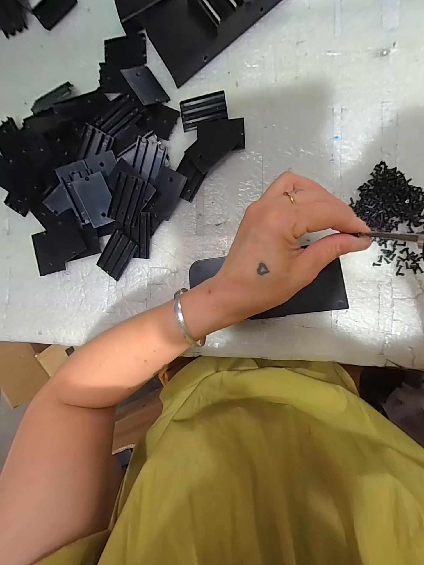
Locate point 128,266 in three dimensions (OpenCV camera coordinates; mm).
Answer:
(-103, -20, 290)

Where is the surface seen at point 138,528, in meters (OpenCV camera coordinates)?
(-0.049, 0.164, 0.155)

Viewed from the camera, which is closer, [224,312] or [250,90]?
[224,312]

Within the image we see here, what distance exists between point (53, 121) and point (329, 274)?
0.37m

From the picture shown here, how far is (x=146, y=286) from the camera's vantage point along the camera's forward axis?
11.41 inches

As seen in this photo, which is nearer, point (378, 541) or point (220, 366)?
point (378, 541)

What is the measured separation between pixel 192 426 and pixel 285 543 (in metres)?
0.11

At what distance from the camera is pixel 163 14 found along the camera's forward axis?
0.885 ft

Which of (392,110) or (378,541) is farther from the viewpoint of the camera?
(392,110)

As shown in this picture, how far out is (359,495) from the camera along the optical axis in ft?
0.47

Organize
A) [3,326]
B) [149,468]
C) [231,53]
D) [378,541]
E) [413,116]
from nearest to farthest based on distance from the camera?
[378,541] < [149,468] < [413,116] < [231,53] < [3,326]

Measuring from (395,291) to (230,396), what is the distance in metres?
0.23

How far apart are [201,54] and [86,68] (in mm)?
148

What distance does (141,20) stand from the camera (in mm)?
276

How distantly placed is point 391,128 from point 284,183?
0.18 meters

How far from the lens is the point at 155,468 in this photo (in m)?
0.19

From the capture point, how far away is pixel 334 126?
0.858 ft

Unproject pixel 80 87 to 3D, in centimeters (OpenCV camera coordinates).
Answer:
(-16.4, -24.5, 29.2)

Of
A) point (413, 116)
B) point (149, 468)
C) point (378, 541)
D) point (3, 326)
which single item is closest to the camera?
point (378, 541)

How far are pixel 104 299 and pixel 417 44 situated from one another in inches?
17.78

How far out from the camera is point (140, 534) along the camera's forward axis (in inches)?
6.02

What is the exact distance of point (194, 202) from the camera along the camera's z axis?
0.28 metres

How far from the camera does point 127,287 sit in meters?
0.29
